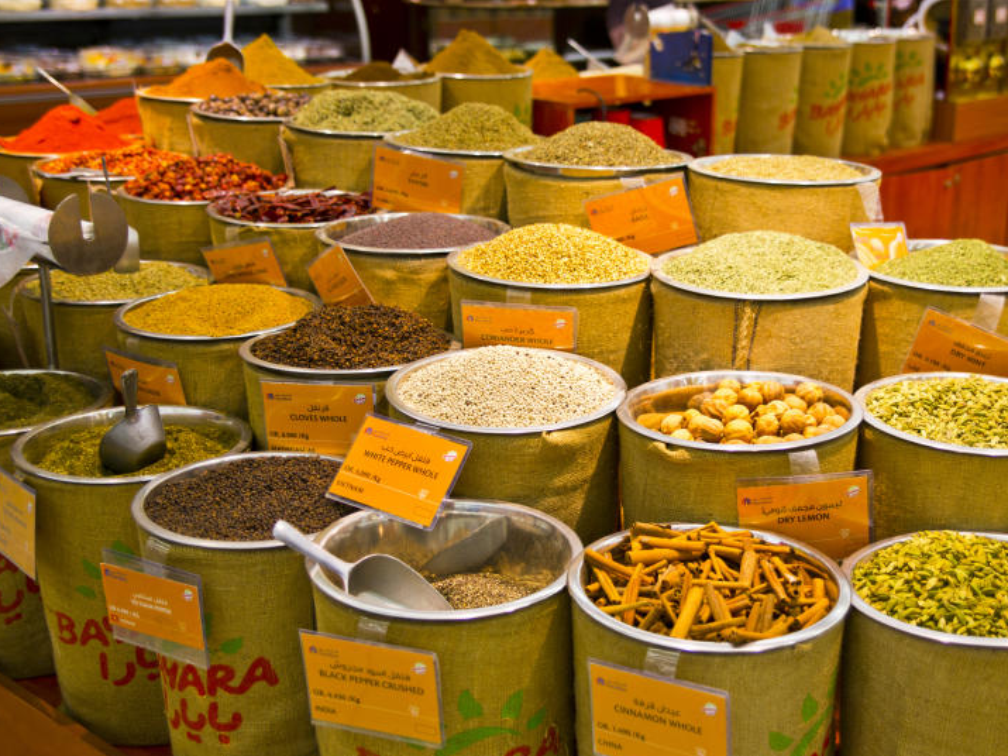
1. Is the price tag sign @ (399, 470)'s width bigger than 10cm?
yes
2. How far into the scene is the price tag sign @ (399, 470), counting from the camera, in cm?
235.9
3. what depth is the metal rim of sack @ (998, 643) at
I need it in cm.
204.2
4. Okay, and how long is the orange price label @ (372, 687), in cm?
18.0
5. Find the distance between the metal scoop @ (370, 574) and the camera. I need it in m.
2.206
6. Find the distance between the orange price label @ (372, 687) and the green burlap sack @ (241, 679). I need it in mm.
280
